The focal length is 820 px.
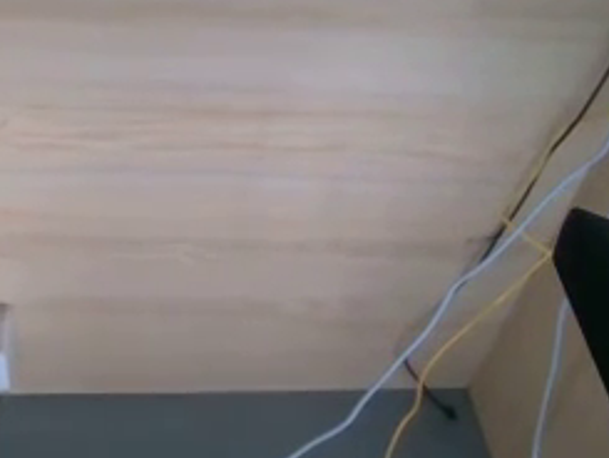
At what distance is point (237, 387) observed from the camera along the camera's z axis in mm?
1241

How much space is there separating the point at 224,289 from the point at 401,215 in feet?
0.794

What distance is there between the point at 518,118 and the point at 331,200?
22.4 cm

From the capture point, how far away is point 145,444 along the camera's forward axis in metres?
1.163

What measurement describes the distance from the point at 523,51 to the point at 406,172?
0.183m

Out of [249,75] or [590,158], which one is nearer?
[249,75]

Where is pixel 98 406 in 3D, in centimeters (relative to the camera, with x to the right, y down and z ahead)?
(-29.7, 26.3, 118.4)

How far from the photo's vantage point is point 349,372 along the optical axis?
1.265m

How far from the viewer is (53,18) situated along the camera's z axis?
782mm

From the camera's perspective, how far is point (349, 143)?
0.962 meters

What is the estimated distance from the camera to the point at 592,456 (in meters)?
1.036

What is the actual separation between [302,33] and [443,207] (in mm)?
319

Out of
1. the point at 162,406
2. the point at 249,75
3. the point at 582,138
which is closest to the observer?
the point at 249,75

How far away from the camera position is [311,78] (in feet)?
2.925

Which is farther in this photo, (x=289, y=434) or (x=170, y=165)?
(x=289, y=434)

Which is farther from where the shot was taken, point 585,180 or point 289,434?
point 289,434

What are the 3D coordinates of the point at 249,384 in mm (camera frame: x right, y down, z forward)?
(-80, 236, 1242)

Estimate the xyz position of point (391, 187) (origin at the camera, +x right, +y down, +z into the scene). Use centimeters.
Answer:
(10.2, -4.4, 102.1)

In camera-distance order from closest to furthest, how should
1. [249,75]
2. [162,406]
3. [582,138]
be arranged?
[249,75], [582,138], [162,406]

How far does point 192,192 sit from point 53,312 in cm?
26.3

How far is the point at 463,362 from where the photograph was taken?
1.256 m

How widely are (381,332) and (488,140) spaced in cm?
34.2

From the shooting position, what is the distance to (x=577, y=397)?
1058 millimetres
